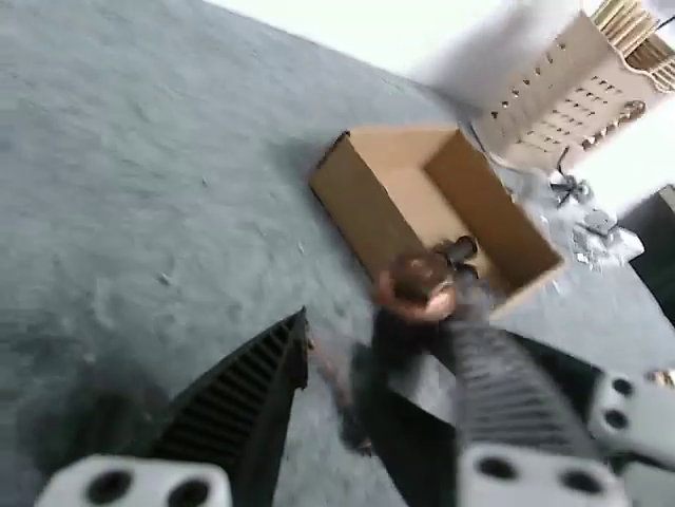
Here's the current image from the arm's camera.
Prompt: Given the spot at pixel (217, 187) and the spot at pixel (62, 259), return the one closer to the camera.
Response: the spot at pixel (62, 259)

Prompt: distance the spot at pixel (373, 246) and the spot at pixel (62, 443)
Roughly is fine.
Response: about 0.19 m

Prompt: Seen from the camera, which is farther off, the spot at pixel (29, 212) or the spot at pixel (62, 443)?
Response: the spot at pixel (29, 212)

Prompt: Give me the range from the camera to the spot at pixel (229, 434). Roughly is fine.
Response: about 0.09 m

